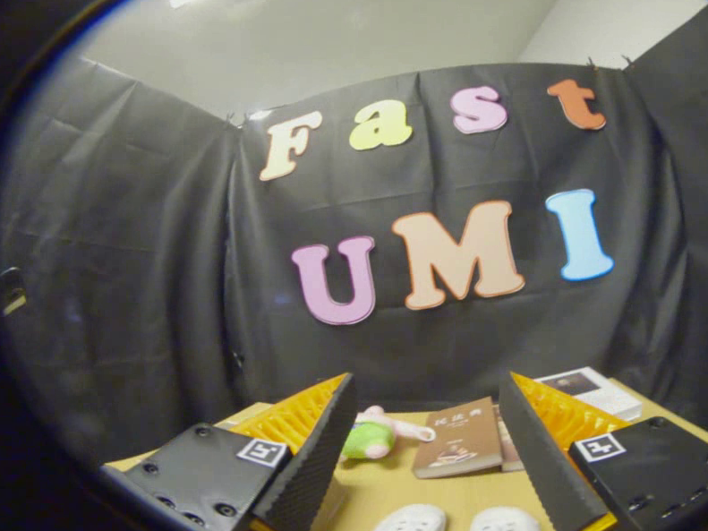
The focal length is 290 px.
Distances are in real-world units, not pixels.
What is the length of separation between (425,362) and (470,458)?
0.531 meters

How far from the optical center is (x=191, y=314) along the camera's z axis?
100.5 cm

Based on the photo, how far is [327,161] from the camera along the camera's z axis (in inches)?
45.16

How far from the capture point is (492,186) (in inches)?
34.05

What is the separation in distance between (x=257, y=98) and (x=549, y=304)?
90.49 inches

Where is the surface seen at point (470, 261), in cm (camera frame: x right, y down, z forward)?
(36.3, -1.6, 87.3)

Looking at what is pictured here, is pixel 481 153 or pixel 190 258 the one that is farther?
pixel 190 258

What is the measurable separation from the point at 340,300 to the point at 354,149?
67.2 centimetres

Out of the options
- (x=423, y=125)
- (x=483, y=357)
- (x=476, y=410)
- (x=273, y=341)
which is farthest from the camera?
(x=273, y=341)

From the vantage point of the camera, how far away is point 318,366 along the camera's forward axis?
1.047m

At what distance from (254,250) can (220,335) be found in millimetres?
424

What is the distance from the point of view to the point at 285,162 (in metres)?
1.231

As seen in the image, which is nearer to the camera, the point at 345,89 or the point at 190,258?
the point at 190,258

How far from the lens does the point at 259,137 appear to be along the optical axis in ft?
4.406

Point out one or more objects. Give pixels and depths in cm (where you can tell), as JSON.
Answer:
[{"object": "bench", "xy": [391, 490]}, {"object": "brown book", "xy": [460, 449], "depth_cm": 41.9}]

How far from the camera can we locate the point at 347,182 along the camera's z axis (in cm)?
109.4

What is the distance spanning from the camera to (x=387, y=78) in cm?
111.5

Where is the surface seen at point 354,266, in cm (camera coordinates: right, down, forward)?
(-0.1, 0.4, 103.9)
